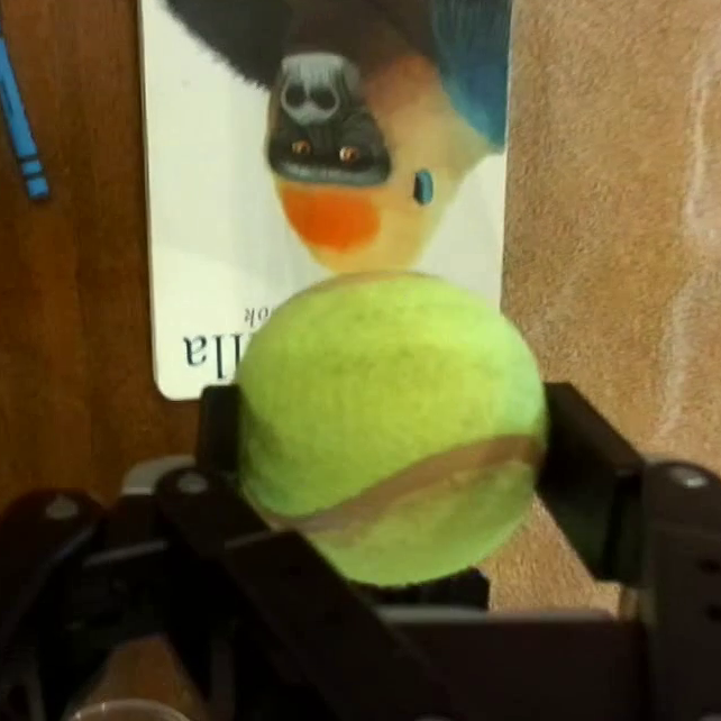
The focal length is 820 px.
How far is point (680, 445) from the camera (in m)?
0.437
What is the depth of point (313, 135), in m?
0.340
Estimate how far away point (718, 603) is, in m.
0.089
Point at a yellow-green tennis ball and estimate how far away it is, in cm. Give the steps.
Position in the image: (392, 388)
Endpoints: (388, 273), (396, 584)
Apparent span = √((396 − 388)² + (584 − 273)²) = 311 px
Physical span ≈ 5.6 cm
Distance from the camera = focal length × physical span / apparent span = 820 × 5.6 / 311 = 14.8 cm
